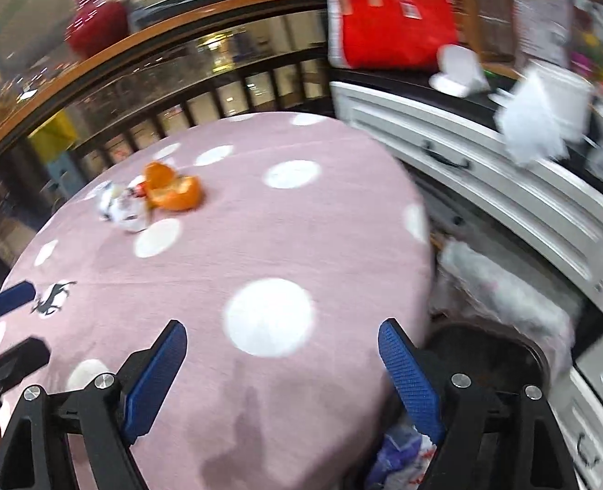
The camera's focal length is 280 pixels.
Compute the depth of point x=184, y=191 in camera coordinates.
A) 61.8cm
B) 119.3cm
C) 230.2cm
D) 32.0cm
D

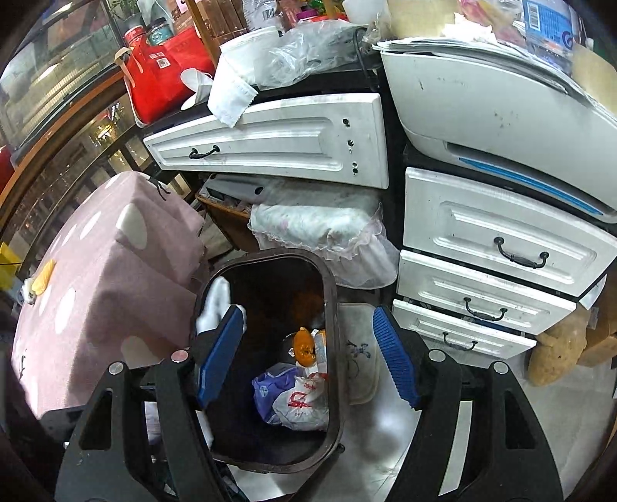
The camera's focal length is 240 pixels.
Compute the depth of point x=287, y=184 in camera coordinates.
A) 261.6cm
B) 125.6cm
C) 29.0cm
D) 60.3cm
D

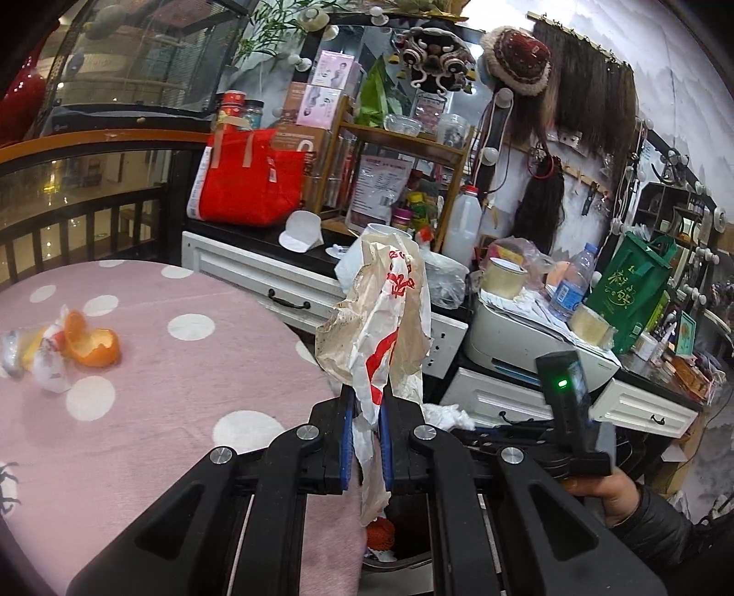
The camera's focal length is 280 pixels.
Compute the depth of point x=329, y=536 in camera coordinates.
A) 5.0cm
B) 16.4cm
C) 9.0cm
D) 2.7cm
B

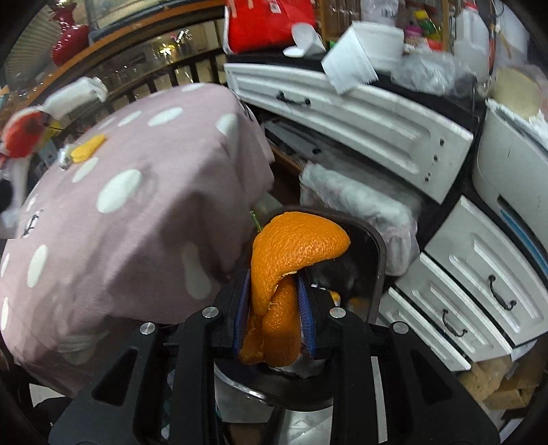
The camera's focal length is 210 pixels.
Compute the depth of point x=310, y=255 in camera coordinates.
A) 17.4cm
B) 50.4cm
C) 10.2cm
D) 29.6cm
C

